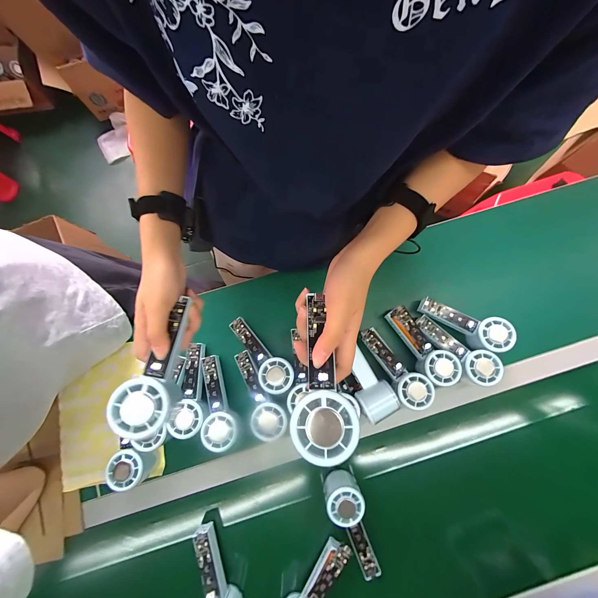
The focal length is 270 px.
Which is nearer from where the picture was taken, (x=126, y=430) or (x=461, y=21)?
(x=461, y=21)

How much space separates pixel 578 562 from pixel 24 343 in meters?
1.008

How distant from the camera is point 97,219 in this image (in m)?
1.208

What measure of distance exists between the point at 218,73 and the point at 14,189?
1702 mm

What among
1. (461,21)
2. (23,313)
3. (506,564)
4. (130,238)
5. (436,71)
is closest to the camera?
(461,21)

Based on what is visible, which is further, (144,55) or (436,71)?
(144,55)

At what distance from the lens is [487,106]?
0.651ft

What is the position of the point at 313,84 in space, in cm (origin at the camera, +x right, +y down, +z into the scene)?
(1.0, -15.3, 19.6)

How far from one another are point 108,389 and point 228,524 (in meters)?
0.329

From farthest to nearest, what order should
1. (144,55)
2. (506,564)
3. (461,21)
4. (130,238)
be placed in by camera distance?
(130,238) → (506,564) → (144,55) → (461,21)

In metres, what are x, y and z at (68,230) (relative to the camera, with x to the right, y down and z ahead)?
(-0.741, -0.221, 0.882)

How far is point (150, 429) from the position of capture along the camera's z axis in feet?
0.881

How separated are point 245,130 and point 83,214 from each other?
4.452ft

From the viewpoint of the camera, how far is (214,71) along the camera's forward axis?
0.184 m

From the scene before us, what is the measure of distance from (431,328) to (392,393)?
0.132 m

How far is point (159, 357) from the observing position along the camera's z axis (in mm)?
291

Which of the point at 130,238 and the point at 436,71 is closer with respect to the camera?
the point at 436,71

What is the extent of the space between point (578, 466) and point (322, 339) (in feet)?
2.423

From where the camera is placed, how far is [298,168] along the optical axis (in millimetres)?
246

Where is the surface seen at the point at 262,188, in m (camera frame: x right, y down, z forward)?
(-0.037, -0.111, 0.276)

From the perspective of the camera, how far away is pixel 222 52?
175mm

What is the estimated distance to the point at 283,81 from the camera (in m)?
0.195

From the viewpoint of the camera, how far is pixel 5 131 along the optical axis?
4.238 ft
